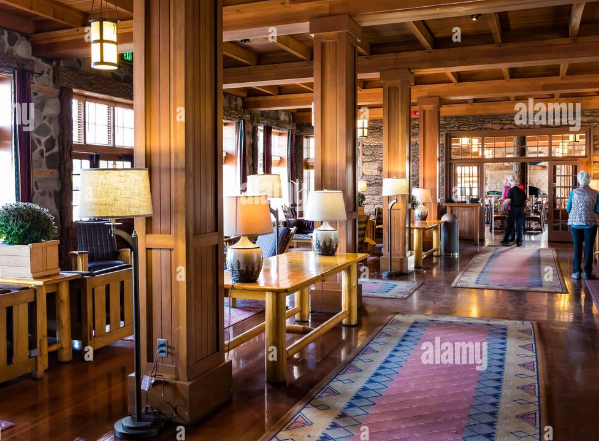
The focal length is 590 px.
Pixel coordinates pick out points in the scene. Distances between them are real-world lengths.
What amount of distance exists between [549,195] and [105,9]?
11.7 metres

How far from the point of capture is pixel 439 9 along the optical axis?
624 centimetres

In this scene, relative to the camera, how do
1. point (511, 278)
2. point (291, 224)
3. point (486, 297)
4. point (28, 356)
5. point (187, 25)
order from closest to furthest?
point (187, 25), point (28, 356), point (486, 297), point (511, 278), point (291, 224)

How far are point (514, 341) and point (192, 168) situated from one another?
11.5 feet

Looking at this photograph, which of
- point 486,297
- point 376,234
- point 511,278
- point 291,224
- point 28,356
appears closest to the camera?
point 28,356

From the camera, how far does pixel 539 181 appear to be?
70.8ft

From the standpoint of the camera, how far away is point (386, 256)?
977 centimetres

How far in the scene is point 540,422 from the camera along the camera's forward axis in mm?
3525

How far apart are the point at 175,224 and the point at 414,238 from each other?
7.56 m

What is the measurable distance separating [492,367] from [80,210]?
3.32 meters

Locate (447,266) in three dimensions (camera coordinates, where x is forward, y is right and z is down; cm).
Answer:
(1044, 260, 81)

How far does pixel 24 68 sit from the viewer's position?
757 centimetres

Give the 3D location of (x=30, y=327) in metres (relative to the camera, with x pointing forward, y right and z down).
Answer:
(4.49, -2.10, 0.84)

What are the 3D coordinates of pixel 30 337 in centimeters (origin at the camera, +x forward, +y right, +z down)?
(456, -214, 93)

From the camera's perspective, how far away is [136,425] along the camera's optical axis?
10.8 feet

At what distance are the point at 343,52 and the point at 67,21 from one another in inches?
142

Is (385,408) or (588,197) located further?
(588,197)

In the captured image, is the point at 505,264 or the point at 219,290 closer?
the point at 219,290

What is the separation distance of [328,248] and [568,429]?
2.93m

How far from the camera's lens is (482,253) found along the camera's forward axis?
1237 cm

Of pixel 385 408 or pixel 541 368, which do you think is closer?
pixel 385 408

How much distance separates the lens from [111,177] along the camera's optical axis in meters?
3.06

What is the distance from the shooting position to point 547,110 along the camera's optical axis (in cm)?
1520
